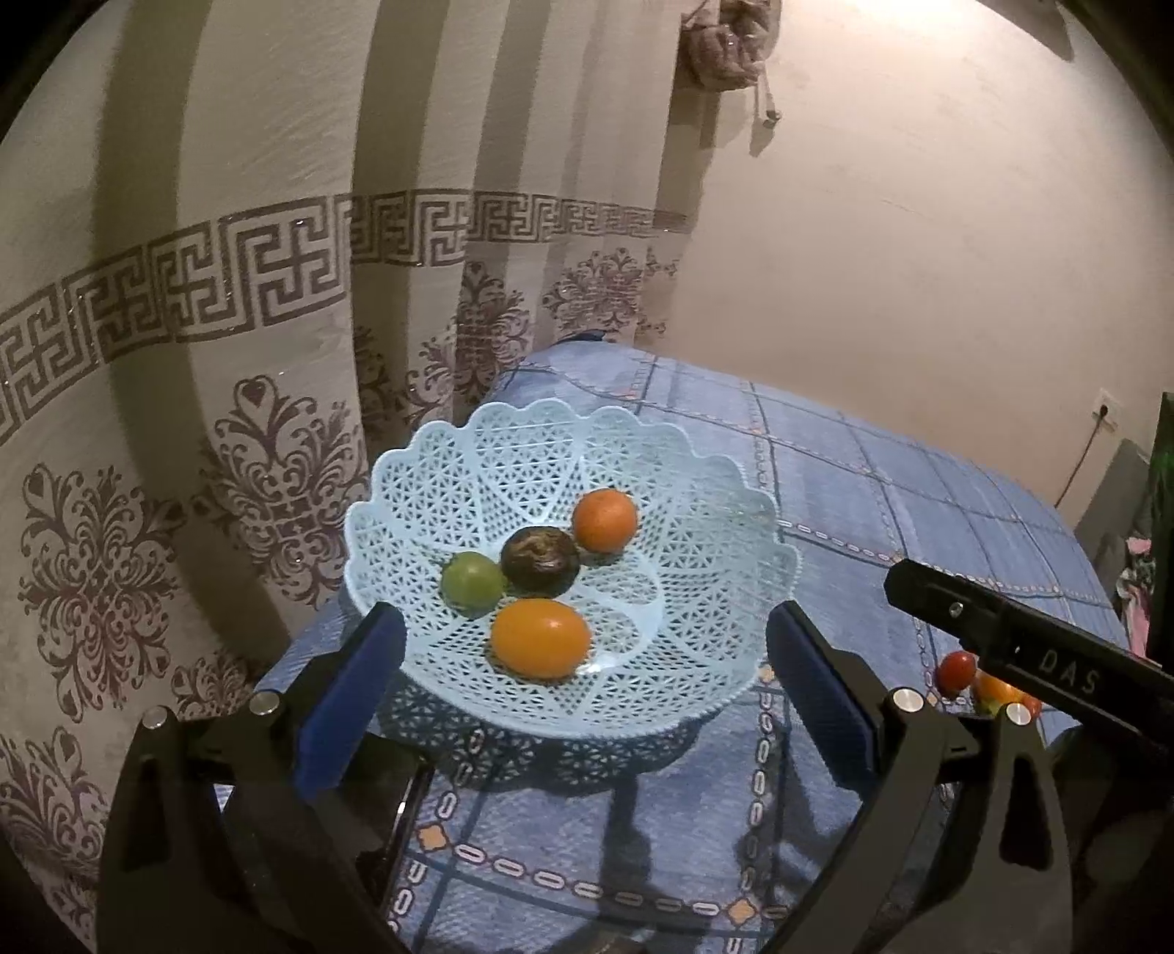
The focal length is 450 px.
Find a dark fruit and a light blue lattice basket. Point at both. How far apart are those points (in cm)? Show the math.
Dark fruit: at (540, 558), depth: about 22.7 cm
Light blue lattice basket: at (674, 614), depth: about 23.3 cm
Offset across the image: about 7.8 cm
Depth offset = 23.3 - 22.7 = 0.6 cm
Distance = sqrt(offset across the image^2 + depth offset^2) = sqrt(7.8^2 + 0.6^2) = 7.8 cm
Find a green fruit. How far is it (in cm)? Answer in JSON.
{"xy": [470, 581], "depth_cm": 20.8}
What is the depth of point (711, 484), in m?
0.269
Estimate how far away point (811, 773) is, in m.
0.165
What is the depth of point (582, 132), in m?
0.451
